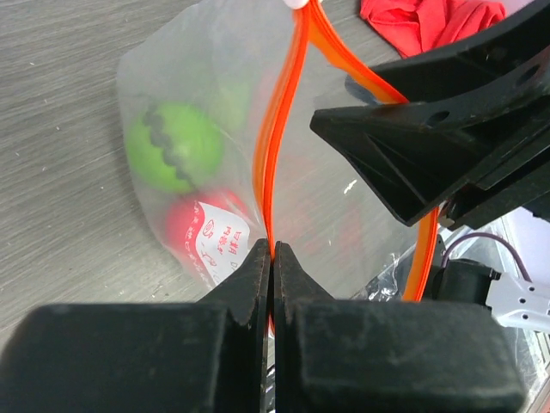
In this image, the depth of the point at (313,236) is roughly 484 mm.
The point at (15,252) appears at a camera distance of 319 mm.
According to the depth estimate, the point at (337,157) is 502 mm from the camera.
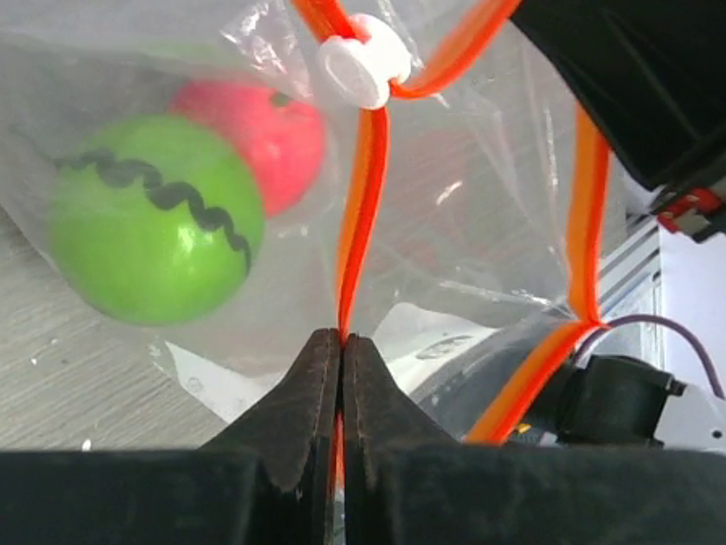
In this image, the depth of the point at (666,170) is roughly 186 mm.
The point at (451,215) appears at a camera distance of 502 mm.
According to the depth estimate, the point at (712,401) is 451 mm from the camera.
